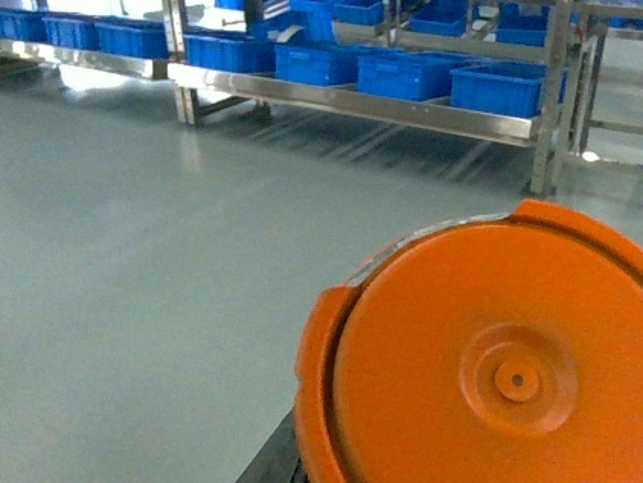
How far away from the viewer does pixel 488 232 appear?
0.07 meters

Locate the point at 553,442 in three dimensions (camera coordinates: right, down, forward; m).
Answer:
(0.025, 0.022, 0.063)

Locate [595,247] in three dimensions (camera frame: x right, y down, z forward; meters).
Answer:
(0.031, 0.001, 0.067)

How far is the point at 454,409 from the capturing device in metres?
0.07

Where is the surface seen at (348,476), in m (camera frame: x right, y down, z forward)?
(0.003, 0.025, 0.064)

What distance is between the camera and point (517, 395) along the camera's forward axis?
65 millimetres

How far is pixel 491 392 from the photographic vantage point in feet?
0.21

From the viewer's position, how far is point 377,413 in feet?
0.22

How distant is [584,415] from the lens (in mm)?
63

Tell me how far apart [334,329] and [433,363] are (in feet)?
0.04

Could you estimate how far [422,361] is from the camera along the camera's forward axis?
0.219ft

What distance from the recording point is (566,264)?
0.220 ft

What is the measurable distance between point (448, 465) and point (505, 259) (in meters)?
0.02

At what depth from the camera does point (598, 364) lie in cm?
6.4

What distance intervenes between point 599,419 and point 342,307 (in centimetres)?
3.1

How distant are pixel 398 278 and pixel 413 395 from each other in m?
0.01
